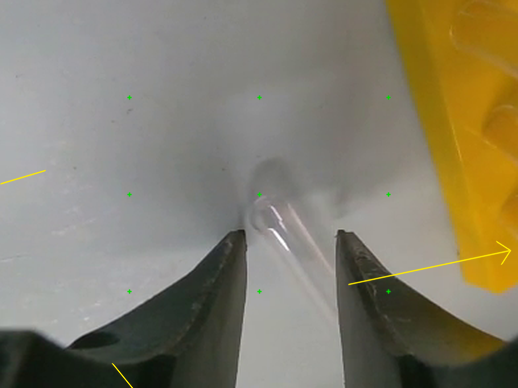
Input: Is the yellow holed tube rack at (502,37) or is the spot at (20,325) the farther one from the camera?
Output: the spot at (20,325)
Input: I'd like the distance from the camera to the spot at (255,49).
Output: 12cm
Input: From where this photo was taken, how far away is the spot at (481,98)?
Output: 13cm
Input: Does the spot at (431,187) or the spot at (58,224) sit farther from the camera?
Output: the spot at (431,187)
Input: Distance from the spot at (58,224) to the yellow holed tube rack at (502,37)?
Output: 11cm
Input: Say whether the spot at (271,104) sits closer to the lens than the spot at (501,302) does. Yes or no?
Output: yes
